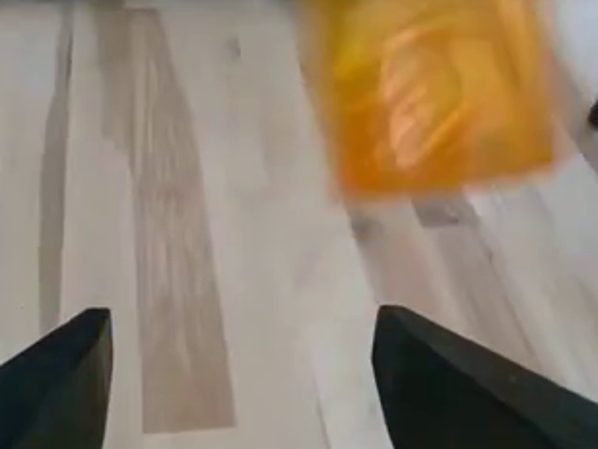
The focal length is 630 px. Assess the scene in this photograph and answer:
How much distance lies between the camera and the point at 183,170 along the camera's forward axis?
1.362ft

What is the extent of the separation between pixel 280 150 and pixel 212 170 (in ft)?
0.167

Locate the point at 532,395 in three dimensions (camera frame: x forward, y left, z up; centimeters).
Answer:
(7.8, -2.6, -2.0)

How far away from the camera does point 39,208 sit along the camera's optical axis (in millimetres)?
378

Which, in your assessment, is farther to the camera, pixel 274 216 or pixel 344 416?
pixel 274 216

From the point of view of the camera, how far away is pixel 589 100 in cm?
51.4

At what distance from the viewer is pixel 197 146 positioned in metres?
0.430

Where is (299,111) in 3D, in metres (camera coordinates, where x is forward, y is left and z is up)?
(0.466, 0.002, 0.082)

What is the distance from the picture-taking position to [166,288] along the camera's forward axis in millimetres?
355

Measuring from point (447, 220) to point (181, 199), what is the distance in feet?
0.551

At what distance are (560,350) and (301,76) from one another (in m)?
0.259

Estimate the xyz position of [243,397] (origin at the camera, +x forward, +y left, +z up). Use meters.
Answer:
(0.322, 0.029, -0.088)

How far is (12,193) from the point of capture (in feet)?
1.255

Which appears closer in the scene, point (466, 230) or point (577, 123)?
point (466, 230)

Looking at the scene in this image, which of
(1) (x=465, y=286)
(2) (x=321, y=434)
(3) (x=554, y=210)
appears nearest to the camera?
(2) (x=321, y=434)

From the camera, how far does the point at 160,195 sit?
15.70 inches

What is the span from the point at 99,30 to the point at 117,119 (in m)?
0.111

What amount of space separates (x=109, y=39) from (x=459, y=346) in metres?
0.468

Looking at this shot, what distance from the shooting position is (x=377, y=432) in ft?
1.057

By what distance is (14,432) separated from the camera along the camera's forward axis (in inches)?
2.31

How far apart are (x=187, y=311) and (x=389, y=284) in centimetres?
11.8

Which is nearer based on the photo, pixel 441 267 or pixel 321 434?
pixel 321 434

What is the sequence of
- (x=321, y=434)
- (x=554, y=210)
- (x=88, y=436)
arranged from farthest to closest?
(x=554, y=210), (x=321, y=434), (x=88, y=436)
